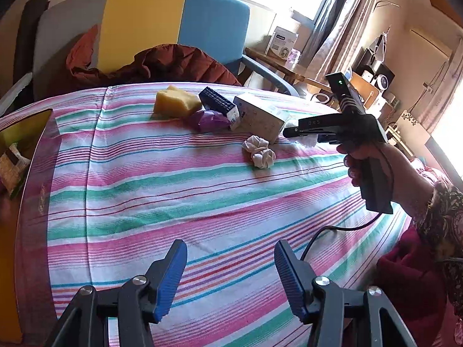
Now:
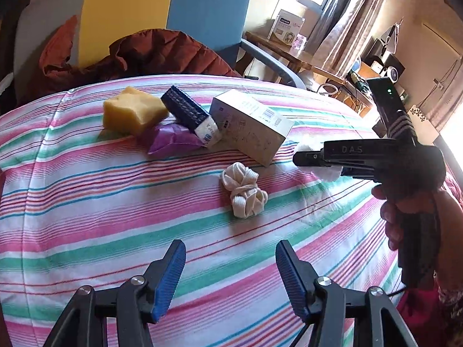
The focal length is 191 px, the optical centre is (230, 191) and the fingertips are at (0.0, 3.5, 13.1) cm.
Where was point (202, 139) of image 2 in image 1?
[230, 121]
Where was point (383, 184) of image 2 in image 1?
[343, 143]
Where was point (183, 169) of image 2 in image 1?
[217, 140]
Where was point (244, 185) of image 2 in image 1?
[260, 147]
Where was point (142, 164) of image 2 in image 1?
[189, 135]
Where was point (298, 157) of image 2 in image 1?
[286, 131]
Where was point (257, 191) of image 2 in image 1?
[269, 150]
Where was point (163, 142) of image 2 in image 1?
[207, 119]
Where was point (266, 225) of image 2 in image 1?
[276, 175]
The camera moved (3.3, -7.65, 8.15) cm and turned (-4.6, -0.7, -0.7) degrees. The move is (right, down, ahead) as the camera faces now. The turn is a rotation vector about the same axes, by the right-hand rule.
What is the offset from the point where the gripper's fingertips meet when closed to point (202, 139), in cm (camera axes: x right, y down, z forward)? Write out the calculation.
In image 1: (230, 121)
Lens distortion: too large to triangulate
Estimated depth ≈ 18.8 cm
Right of the camera ≈ -2.8 cm
Down from the camera ≈ -5.3 cm
From the fingertips = (right, down, depth) - fingertips = (-2.8, -5.3, 18.8) - (0.0, 3.5, 13.1) = (-2.8, -8.8, 5.7) cm
Between the fingers? no
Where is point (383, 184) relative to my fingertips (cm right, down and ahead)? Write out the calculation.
In image 1: (343, 143)
Lens distortion: too large to triangulate
Estimated depth ≈ 13.8 cm
Right of the camera ≈ 14.6 cm
Down from the camera ≈ -0.7 cm
From the fingertips = (right, down, depth) - fingertips = (14.6, -0.7, 13.8) - (0.0, 3.5, 13.1) = (14.6, -4.2, 0.7) cm
Between the fingers? no
